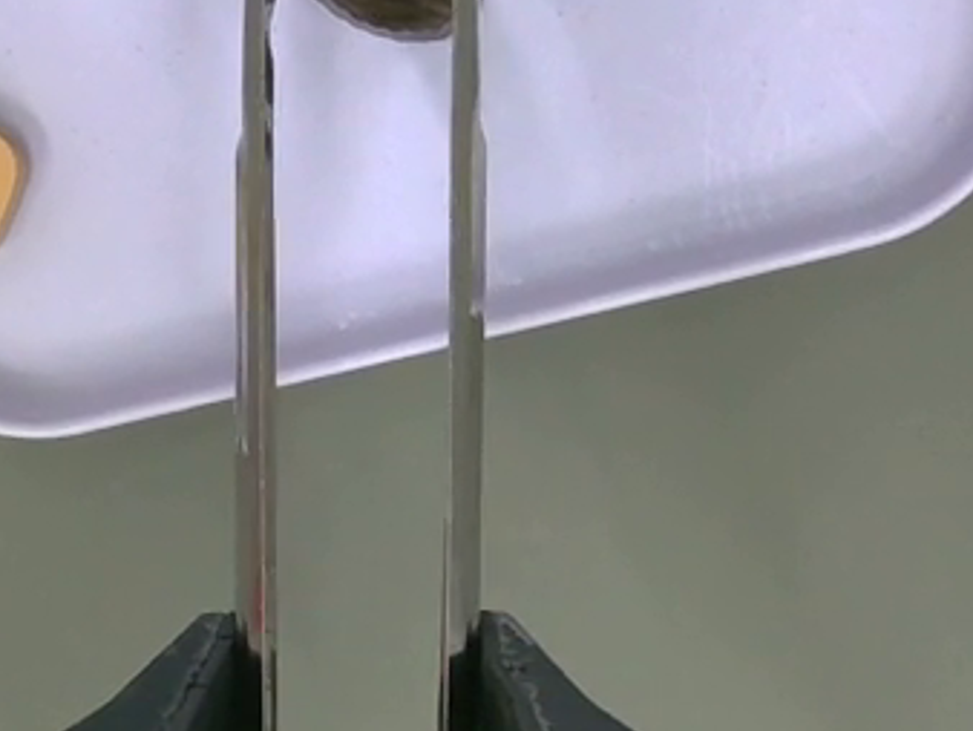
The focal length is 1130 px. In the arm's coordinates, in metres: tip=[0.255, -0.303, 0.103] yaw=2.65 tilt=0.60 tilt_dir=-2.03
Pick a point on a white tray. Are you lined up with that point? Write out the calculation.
White tray: at (772, 18)
Where the gripper would land if lowered vertically: (372, 477)
Error right in the image ≈ 0.073 m
Error up in the image ≈ 0.087 m
Image right, in the arm's axes = (cos(yaw), sin(yaw)) = (cos(2.65), sin(2.65)) = (-0.882, 0.472)
Image up, in the arm's axes = (-sin(yaw), cos(yaw)) = (-0.472, -0.882)
Move = error right × image right + error up × image up = 0.073 × (-0.882, 0.472) + 0.087 × (-0.472, -0.882) = (-0.105, -0.042) m
New position = tip + move = (0.255, -0.303) + (-0.105, -0.042) = (0.150, -0.345) m
Distance to move = √((-0.105)² + (-0.042)²) = 0.113 m
Lined up (within 0.02 m)? 0.113 ≥ 0.02, so no
